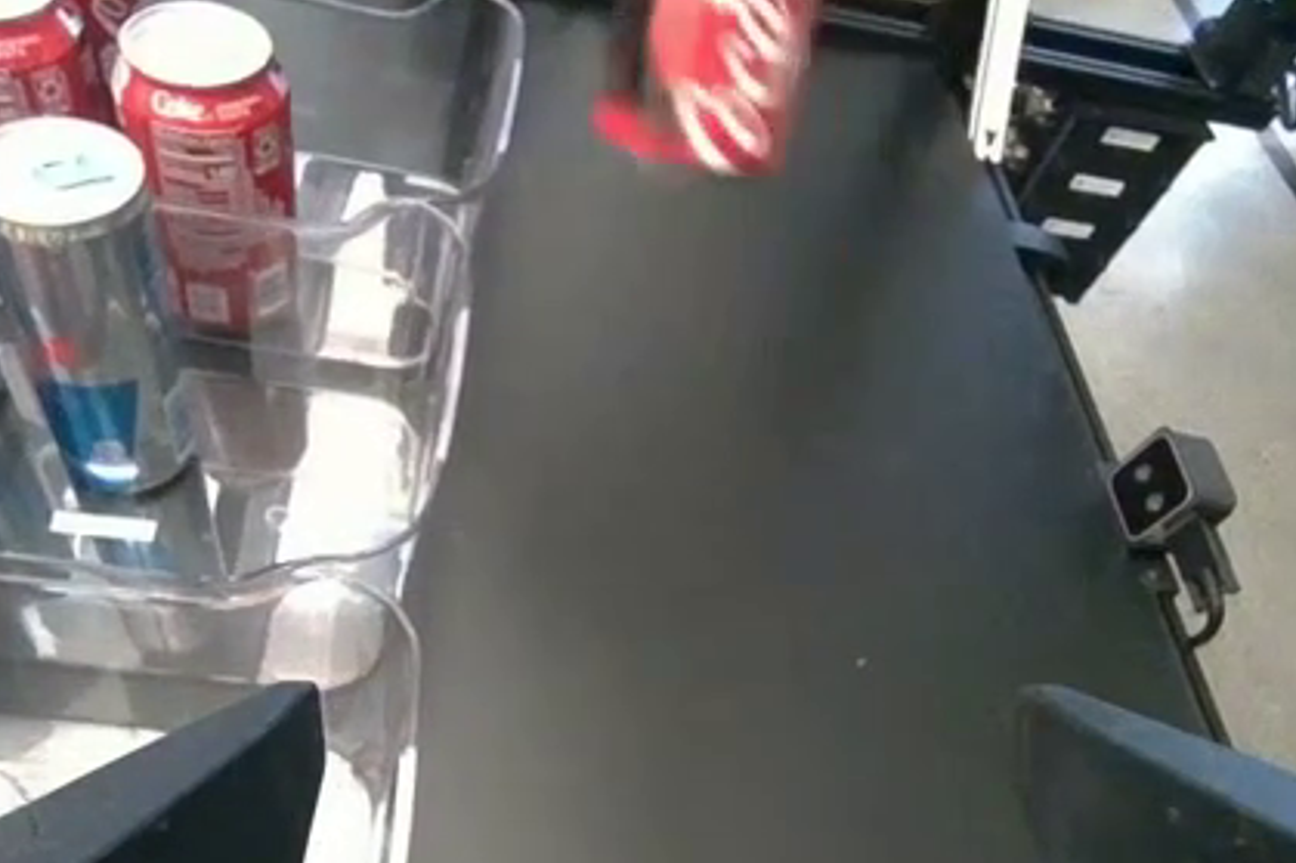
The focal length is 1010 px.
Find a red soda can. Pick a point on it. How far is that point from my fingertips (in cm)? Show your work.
Where the fingertips would meet: pixel (688, 735), depth ~ 11.0 cm
Red soda can: pixel (706, 51), depth ~ 30.2 cm
Forward = object depth - fingertip depth = 30.2 - 11.0 = 19.2 cm
Right of the fingertips ~ 2.3 cm
Down from the fingertips ~ -17.3 cm
Distance = sqrt(forward**2 + right**2 + down**2) = sqrt(19.2**2 + 2.3**2 + (-17.3)**2) = 25.9 cm
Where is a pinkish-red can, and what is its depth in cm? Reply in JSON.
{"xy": [1, 54], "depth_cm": 37.0}
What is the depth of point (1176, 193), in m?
2.314
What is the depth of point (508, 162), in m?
0.568
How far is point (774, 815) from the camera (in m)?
0.379
